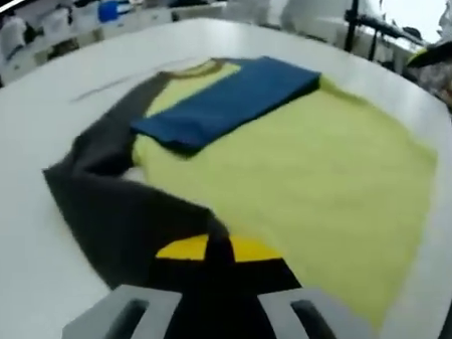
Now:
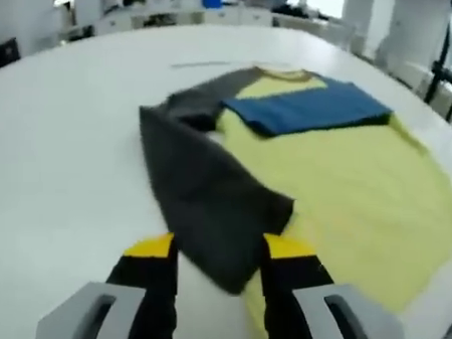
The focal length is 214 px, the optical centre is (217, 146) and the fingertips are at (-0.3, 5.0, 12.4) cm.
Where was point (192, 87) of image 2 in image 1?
[98, 118]
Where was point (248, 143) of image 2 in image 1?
[173, 167]
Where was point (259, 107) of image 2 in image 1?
[174, 119]
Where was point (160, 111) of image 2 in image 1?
[65, 167]
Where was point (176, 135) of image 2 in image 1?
[88, 190]
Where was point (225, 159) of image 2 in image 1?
[151, 199]
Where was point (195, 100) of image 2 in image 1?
[101, 136]
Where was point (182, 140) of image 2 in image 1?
[96, 194]
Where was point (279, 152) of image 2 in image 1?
[210, 165]
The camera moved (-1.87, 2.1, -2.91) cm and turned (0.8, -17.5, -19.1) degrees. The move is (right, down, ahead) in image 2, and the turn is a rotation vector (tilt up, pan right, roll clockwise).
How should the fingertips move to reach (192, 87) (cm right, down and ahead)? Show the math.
Same point in image 1: (98, 118)
Lens distortion: too large to triangulate
Depth ≈ 30.6 cm
Right of the camera ≈ -3.6 cm
Down from the camera ≈ -8.8 cm
Offset = (right, down, depth) − fingertips = (-3.6, -8.8, 30.6) − (-0.3, 5.0, 12.4) = (-3.3, -13.8, 18.2) cm
Between the fingers? no
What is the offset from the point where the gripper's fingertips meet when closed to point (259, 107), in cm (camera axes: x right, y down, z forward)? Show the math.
Same point in image 1: (174, 119)
Lens distortion: small
Without the rotation = (174, 119) rotated by (-0.8, 17.5, 19.1) degrees = (249, 121)
Disparity in y = 121 − 107 = 14 px
Pixels from centre = 121 − 146 = -25 px
Depth = (focal length × move down − pixels from centre × move ahead) / disparity = (214 × 2.1 − (-25) × (-2.91)) / 14 = (449.4 − 72.75) / 14 = 376.65 / 14 = 26.9 cm
Right of the camera ≈ 5.5 cm
Down from the camera ≈ -5.1 cm
Offset = (right, down, depth) − fingertips = (5.5, -5.1, 26.9) − (-0.3, 5.0, 12.4) = (5.8, -10.1, 14.5) cm
Between the fingers? no
